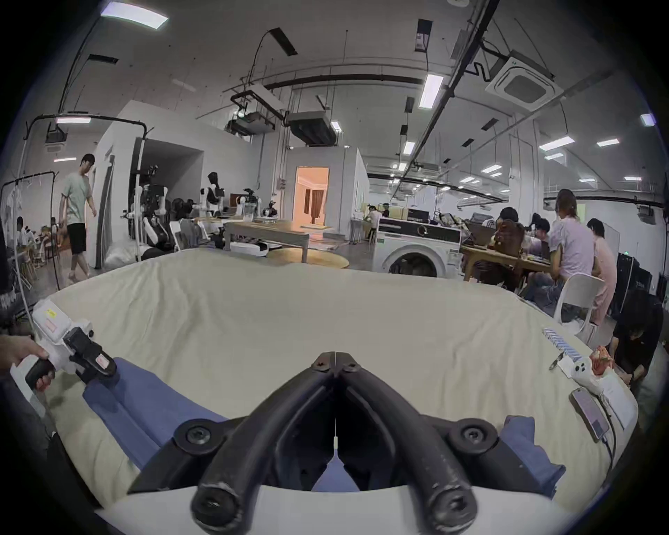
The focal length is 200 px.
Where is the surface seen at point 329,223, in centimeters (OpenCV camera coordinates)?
(-16.5, -141.7, 618.3)

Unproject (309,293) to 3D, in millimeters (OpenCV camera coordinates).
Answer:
(-82, 83, 640)

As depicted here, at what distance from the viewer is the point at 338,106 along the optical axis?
563.5 cm

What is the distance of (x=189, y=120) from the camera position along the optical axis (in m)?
2.823

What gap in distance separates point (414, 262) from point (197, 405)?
1.341 meters

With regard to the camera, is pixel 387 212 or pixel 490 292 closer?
pixel 490 292

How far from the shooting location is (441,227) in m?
1.160

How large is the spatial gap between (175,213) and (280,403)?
5.069 m

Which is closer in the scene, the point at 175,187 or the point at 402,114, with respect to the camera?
the point at 175,187

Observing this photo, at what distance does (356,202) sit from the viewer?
250.50 inches

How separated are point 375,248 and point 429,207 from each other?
697.3cm

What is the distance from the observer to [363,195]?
717.7 centimetres

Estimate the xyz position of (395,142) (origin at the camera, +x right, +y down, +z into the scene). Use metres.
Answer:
(2.502, -5.133, 6.853)

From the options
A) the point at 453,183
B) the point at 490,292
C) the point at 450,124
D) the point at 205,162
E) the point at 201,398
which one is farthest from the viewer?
the point at 453,183

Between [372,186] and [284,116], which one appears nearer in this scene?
[284,116]

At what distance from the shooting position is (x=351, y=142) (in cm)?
723.3

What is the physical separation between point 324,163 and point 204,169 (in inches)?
142.15

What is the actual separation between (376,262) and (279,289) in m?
0.814

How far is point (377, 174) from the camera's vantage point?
23.930 feet

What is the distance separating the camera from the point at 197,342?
0.311m

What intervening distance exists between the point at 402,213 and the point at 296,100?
5427 mm

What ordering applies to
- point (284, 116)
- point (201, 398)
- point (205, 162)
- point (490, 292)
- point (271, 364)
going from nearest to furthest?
1. point (201, 398)
2. point (271, 364)
3. point (490, 292)
4. point (205, 162)
5. point (284, 116)

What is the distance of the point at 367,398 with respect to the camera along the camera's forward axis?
6.6cm
